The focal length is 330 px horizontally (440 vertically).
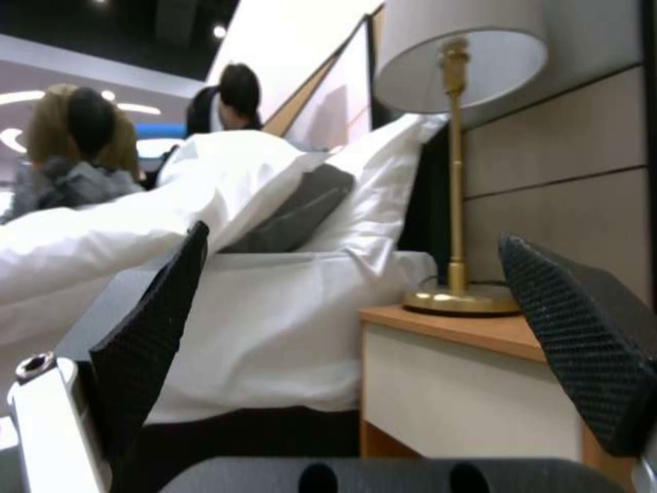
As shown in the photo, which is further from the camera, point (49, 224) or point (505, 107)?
point (505, 107)

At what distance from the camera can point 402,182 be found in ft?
2.637

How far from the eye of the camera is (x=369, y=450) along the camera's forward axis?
653 mm

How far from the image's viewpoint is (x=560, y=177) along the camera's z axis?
0.626m

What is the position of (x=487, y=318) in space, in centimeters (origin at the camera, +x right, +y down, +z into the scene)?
(25.0, 8.6, 53.0)

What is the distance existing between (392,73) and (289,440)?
0.560 metres

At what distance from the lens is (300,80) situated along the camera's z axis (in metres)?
1.545

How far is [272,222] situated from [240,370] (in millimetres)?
245

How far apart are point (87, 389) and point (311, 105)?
136.2 cm

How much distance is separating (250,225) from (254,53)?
1978mm

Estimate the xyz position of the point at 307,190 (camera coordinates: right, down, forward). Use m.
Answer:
(-0.050, -0.092, 0.724)

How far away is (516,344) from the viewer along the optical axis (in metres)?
0.378

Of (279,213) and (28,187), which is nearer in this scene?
(28,187)

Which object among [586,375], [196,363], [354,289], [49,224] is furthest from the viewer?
[354,289]

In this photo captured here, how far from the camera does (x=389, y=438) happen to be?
0.658 m

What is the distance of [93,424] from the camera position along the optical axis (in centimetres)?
6.9

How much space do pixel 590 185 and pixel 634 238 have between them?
0.300 ft

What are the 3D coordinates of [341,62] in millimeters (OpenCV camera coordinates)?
(36, -476, 1147)

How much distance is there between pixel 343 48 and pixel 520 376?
98.7 centimetres

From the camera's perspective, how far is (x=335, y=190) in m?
0.771

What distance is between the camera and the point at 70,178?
0.488 meters

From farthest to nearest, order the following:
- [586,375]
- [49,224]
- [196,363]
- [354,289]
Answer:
[354,289], [196,363], [49,224], [586,375]
